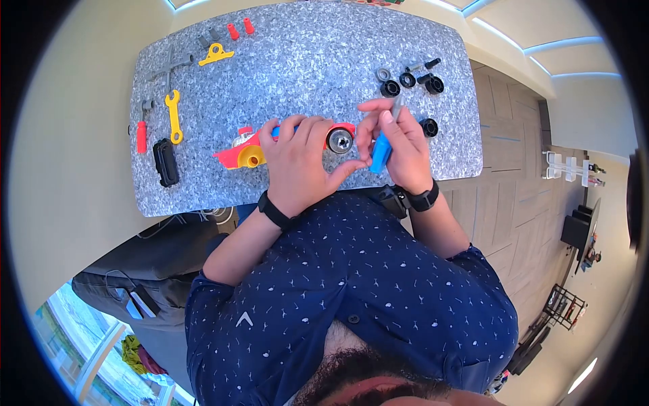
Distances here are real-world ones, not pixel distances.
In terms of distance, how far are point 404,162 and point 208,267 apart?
0.37m

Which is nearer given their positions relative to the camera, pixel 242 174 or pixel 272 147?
pixel 272 147

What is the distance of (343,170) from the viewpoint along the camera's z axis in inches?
12.27

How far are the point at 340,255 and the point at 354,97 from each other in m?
0.34

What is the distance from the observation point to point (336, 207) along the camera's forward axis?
0.37 meters

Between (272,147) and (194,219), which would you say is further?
(194,219)

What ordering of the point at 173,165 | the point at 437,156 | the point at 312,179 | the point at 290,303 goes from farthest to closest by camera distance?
1. the point at 437,156
2. the point at 173,165
3. the point at 312,179
4. the point at 290,303

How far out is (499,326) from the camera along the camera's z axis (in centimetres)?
15.3

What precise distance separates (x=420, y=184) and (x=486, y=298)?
0.19m

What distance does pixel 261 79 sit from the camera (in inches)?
14.83

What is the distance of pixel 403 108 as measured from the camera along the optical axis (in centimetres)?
24.7

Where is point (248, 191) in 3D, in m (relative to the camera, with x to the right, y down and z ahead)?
(-0.169, -0.020, 0.425)

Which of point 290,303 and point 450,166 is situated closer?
point 290,303

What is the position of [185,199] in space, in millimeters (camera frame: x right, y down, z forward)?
(-331, -4, 402)

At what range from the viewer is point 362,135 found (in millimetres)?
280

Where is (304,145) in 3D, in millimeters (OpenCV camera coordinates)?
(-31, -78, 282)

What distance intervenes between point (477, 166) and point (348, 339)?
0.60m

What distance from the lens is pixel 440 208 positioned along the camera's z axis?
319mm

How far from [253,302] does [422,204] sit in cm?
27.4

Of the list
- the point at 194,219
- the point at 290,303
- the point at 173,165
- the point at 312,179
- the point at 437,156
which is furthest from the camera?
the point at 194,219

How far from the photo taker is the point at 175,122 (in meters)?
0.36

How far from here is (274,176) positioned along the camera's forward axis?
299mm

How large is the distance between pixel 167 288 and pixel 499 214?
2.24 meters
